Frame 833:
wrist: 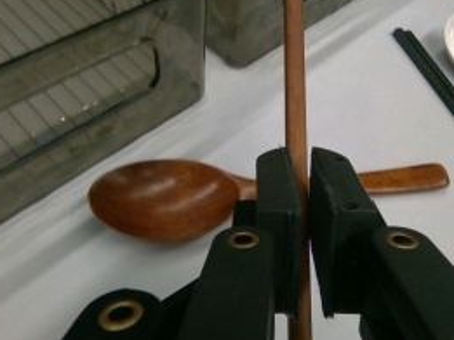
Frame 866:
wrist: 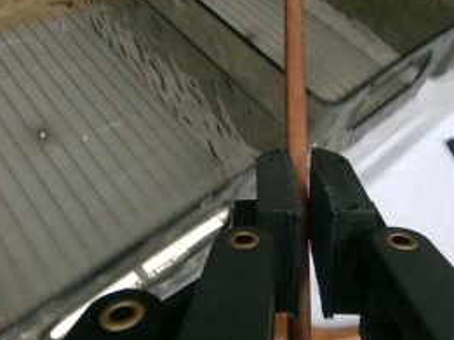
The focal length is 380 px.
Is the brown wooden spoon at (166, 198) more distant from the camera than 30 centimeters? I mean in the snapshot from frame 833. nope
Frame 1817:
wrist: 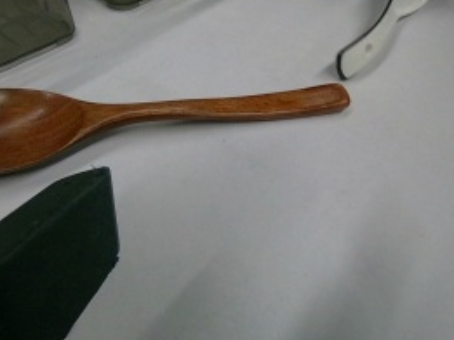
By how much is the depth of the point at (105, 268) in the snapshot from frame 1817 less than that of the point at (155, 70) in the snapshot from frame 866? 16.3 centimeters
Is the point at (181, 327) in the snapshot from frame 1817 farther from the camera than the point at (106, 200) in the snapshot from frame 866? nope
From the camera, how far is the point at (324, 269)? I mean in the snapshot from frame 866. 8.2 centimeters
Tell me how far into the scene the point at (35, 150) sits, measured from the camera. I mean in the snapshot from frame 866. 23.9 centimeters
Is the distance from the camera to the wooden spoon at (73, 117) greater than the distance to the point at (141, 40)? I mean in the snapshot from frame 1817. nope
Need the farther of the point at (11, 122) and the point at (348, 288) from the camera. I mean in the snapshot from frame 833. the point at (11, 122)
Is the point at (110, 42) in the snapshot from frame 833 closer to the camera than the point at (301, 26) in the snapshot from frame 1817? yep
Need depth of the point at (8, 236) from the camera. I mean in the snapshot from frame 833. 17.6 centimeters
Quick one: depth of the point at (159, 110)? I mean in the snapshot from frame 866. 26.2 centimeters
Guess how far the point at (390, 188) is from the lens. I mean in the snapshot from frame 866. 24.4 centimeters
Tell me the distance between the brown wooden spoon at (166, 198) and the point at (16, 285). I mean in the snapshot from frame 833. 6.9 centimeters
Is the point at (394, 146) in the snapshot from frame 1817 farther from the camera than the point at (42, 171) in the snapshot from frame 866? nope
